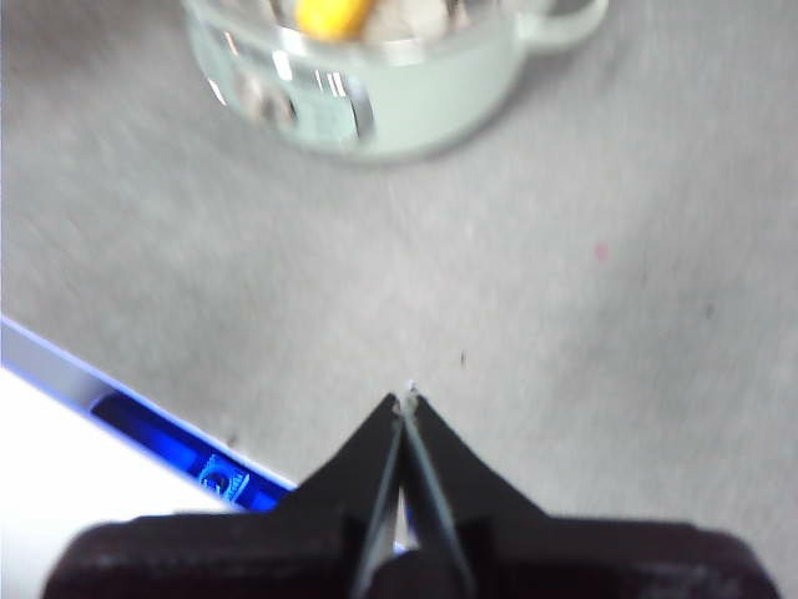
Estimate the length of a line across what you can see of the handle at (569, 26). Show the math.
Actual span ≈ 4.9 cm
Edge pixels: (519, 35), (601, 21)
Span in the image = √((601 − 519)² + (35 − 21)²) = 83 px
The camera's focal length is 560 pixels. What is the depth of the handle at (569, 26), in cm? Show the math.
Distance from the camera = focal length × actual span ÷ span in the image = 560 × 4.9 ÷ 83 = 33.1 cm
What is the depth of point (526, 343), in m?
0.400
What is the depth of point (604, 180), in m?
0.433
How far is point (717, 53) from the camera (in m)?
0.467
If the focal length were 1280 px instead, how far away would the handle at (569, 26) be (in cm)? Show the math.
Distance from the camera = focal length × actual span ÷ span in the image = 1280 × 4.9 ÷ 83 = 75.6 cm
